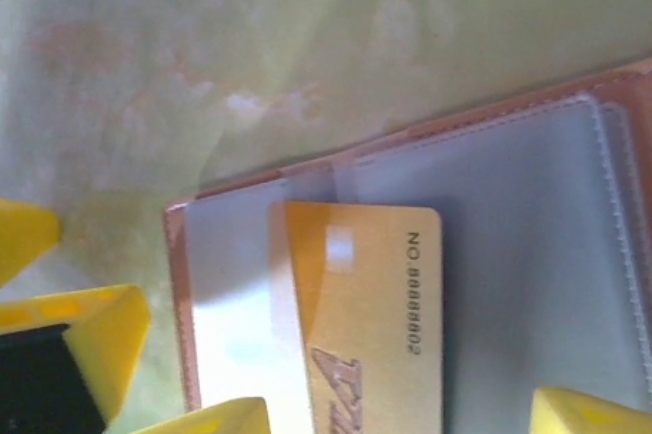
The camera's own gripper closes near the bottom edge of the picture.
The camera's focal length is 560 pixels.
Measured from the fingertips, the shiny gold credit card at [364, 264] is 44 mm away.
